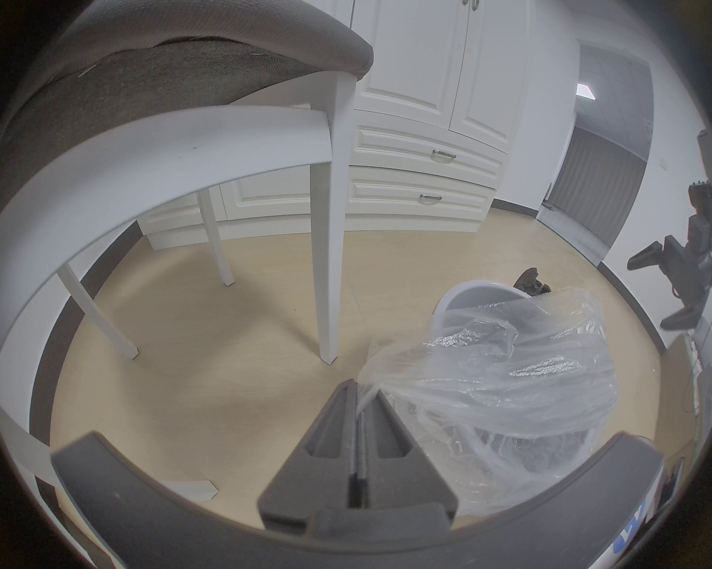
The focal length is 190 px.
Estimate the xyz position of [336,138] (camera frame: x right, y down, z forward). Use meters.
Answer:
(-0.014, -0.111, 0.123)

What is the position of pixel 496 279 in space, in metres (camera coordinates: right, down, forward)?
(0.559, -0.023, 0.657)

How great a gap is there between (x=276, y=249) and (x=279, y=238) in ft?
0.241

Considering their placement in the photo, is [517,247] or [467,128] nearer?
[467,128]

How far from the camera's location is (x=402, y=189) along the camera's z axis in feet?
2.251

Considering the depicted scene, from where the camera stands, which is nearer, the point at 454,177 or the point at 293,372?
the point at 293,372

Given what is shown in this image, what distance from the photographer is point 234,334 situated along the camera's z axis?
382 millimetres

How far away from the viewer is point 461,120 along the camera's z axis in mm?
519

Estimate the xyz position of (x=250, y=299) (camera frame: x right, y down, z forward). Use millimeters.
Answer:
(-272, 36, 463)

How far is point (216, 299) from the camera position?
446 millimetres

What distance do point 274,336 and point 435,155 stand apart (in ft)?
2.607

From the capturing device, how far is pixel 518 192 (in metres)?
1.421

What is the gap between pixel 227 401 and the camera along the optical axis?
0.276 meters

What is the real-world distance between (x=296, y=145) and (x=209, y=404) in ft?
1.373

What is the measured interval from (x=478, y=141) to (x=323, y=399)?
1.003m

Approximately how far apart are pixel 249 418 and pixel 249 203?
2.088 ft

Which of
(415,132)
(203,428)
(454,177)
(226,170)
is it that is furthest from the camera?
(454,177)

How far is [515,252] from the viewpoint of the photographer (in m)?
0.850

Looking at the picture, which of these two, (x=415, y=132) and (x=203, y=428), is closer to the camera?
(x=203, y=428)

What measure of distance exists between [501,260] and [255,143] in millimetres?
1002

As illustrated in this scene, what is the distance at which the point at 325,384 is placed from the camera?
33.3 cm

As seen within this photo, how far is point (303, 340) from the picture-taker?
0.396 metres

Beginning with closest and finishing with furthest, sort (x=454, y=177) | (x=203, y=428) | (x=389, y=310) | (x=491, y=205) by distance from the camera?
(x=203, y=428), (x=389, y=310), (x=454, y=177), (x=491, y=205)
